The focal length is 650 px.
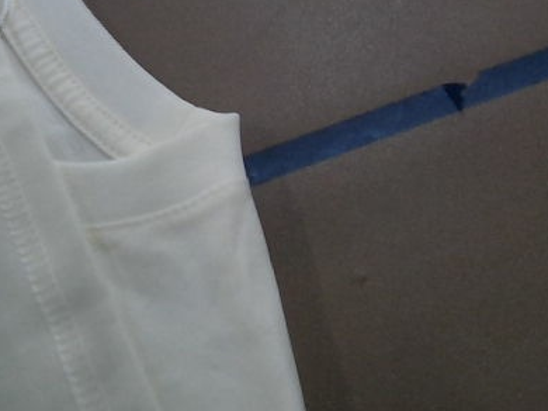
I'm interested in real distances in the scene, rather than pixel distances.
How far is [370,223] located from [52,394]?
9.8cm

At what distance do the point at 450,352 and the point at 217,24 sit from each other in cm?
12.3

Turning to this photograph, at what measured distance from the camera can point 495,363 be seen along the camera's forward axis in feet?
0.559

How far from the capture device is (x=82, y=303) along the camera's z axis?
18.0 cm

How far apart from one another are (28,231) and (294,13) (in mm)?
108

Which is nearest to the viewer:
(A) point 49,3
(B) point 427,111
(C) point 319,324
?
(C) point 319,324

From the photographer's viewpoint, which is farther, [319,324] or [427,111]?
[427,111]

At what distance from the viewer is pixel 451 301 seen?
0.176 m

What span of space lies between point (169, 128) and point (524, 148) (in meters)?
0.105

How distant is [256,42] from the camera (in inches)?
8.18

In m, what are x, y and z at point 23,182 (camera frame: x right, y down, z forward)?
(-0.076, -0.007, 0.193)

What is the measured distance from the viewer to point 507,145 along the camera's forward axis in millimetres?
191

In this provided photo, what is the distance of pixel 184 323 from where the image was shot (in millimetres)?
176

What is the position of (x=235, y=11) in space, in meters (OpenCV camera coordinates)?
(-0.013, -0.064, 0.213)

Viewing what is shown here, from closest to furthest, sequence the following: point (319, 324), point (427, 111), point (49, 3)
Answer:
point (319, 324) < point (427, 111) < point (49, 3)

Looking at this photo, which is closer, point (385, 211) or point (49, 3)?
point (385, 211)

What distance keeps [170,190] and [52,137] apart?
0.043m

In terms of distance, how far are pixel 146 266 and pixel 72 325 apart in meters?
0.026

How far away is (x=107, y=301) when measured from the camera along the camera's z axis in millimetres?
180

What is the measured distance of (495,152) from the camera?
19.1cm

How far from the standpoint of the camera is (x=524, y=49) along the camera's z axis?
0.663 feet

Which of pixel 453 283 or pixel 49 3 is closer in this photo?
pixel 453 283

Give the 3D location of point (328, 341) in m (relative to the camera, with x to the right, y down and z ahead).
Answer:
(0.014, 0.036, 0.175)
